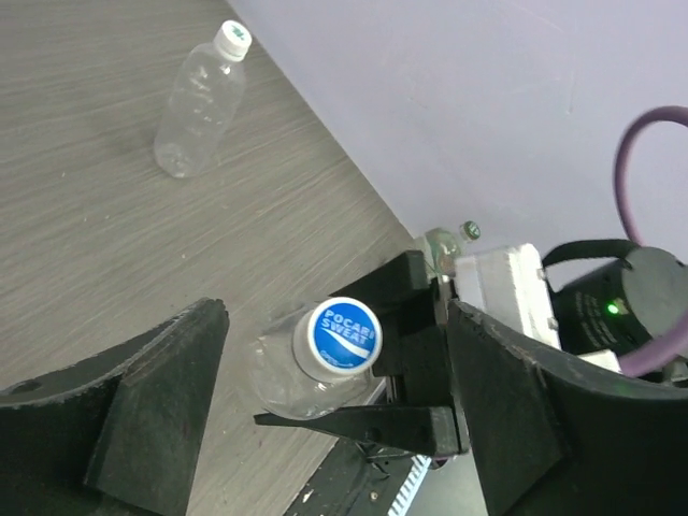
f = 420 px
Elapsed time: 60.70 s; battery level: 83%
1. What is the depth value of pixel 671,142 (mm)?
That's 541mm.
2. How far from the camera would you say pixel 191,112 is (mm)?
About 453mm from the camera.
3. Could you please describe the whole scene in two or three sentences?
Seen from above, a greyish wood-grain surface meets a plain pale wall, and clear bottles are placed on it. Dark gripper jaws reach in from the bottom corners, while another black gripper on the right is around a bottle. Behind that gripper are a white part, a dark cylindrical part with a small glowing light, and a curving cable.
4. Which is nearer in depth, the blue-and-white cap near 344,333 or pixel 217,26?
The blue-and-white cap near 344,333.
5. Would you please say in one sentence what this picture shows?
The picture shows clear plastic bottles on a greyish wood-grain surface, with a black gripper around one of them and another pair of black jaws in the foreground.
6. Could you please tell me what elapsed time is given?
The elapsed time given is 60.70 s.
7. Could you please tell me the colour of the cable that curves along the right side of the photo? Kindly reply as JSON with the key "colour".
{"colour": "purple"}
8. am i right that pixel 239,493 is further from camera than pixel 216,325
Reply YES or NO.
YES
